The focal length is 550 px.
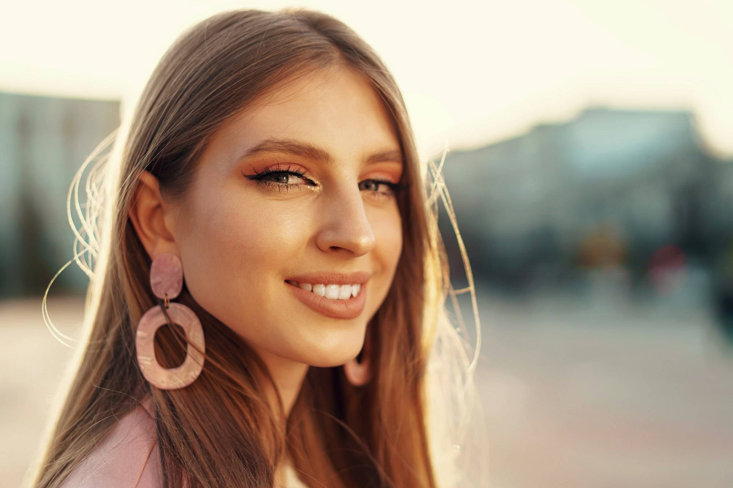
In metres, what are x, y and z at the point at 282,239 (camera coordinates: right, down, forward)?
(-0.23, -0.01, 1.49)

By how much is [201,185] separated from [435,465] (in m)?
1.54

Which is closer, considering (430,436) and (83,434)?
(83,434)

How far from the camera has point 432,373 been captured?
2.41m

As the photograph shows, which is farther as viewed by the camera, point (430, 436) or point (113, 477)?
point (430, 436)

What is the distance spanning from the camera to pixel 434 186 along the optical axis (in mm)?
2172

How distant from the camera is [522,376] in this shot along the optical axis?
9438 millimetres

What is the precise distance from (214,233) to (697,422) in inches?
311

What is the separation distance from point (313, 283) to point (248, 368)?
405 millimetres

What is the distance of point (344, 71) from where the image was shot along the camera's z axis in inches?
67.5

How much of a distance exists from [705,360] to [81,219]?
11759mm

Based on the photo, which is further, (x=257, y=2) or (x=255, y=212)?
(x=257, y=2)

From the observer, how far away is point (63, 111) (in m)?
20.0

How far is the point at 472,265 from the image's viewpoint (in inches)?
951

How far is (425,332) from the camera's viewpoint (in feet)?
7.54

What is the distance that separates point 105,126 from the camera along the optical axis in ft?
67.4

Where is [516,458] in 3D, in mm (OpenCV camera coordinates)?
(1696, 2433, 6215)

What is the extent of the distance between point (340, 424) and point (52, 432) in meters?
1.08

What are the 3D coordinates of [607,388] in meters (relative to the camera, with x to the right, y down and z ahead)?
(3.82, 2.30, 8.70)

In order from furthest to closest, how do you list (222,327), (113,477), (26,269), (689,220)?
(26,269) → (689,220) → (222,327) → (113,477)

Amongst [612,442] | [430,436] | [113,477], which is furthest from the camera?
[612,442]

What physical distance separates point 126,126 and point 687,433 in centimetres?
752

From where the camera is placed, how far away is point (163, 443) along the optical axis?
1.41 metres
